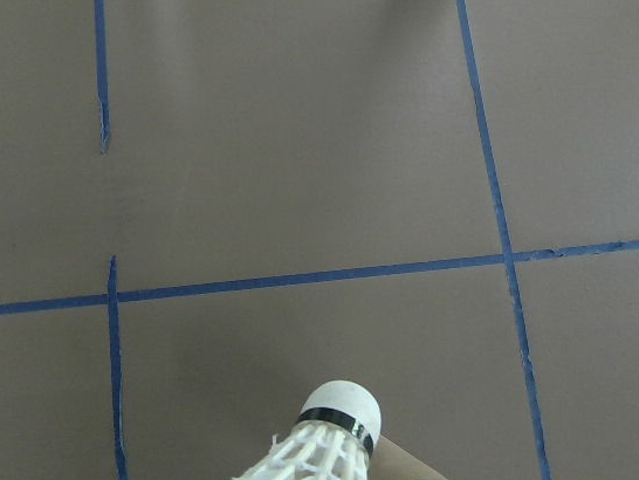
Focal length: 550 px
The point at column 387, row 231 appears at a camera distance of 56.3cm.
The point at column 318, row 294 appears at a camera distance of 54.2cm.
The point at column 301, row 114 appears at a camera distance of 58.3cm.
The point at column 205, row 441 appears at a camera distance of 50.3cm.
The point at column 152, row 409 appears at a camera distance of 50.6cm.
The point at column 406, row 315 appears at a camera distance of 54.5cm.
